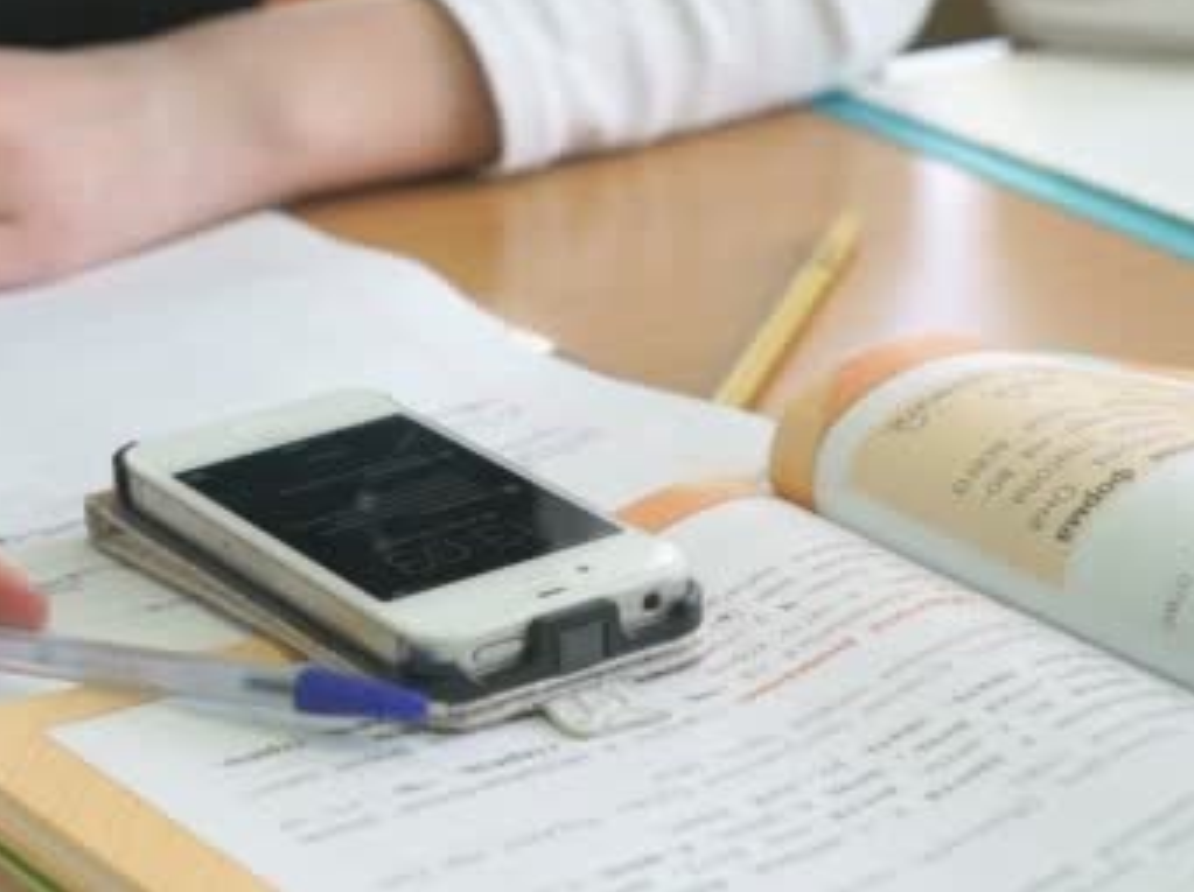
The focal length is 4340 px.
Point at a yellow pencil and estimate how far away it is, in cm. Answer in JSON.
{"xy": [789, 313], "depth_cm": 105.4}
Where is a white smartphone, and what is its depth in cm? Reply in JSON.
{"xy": [400, 533], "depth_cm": 87.5}
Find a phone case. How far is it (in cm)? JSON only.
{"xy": [442, 683], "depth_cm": 83.1}
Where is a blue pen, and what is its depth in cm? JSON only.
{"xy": [152, 669], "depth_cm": 84.4}
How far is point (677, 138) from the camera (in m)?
1.220
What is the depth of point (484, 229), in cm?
114.2
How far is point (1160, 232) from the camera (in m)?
1.117
